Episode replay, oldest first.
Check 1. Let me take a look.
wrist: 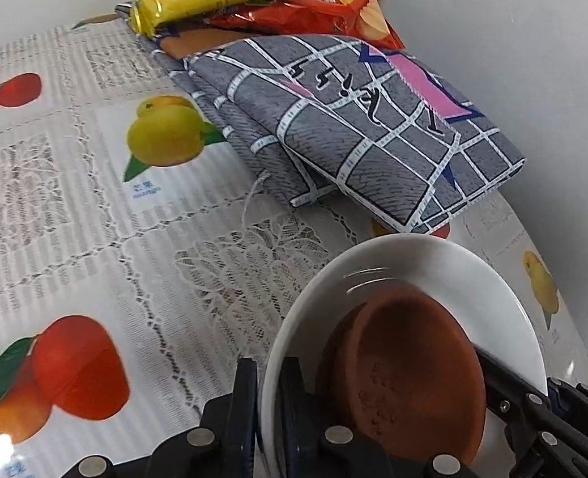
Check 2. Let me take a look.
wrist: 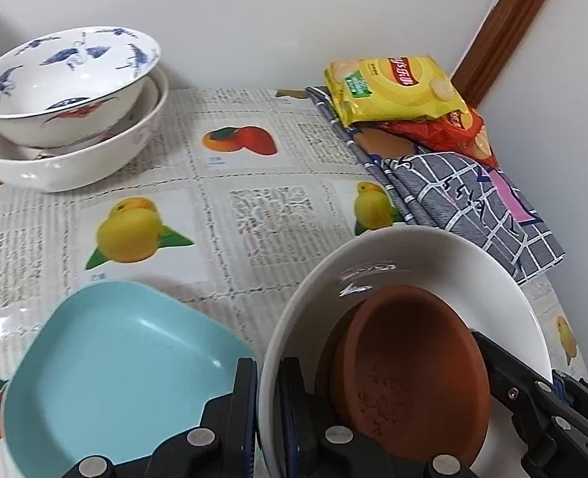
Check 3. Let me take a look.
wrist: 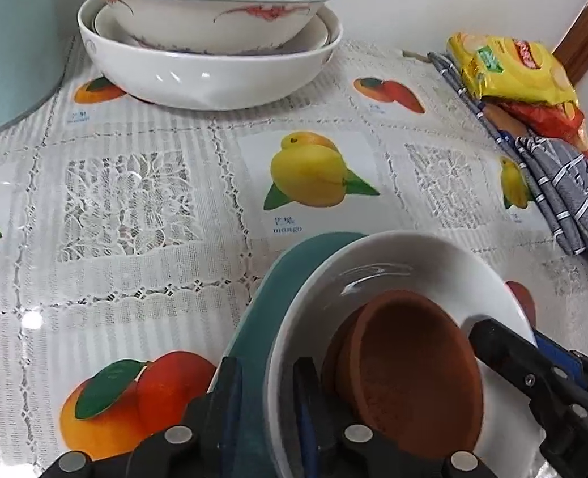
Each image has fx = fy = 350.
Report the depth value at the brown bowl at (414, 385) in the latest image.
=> Its depth is about 4.7 inches.
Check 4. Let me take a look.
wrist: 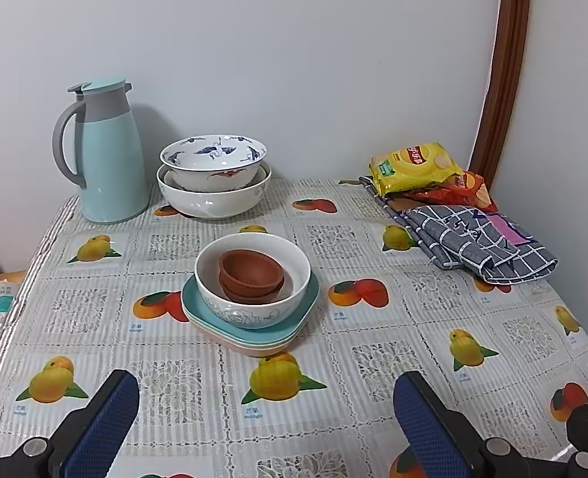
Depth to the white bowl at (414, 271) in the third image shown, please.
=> About 5.4 inches.
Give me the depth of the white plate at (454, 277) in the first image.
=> It's about 5.2 inches away.
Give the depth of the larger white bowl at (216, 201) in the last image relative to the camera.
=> The depth is 20.0 inches.
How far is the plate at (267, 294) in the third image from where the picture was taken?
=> It's roughly 4.8 inches from the lens.
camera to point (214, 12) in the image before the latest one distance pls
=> 6.2 inches or so.
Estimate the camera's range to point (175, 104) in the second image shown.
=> I'd say 15.1 inches.
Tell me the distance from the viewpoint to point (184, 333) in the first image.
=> It's roughly 6.1 inches from the lens.
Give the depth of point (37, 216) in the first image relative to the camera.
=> It's roughly 6.2 inches from the lens.
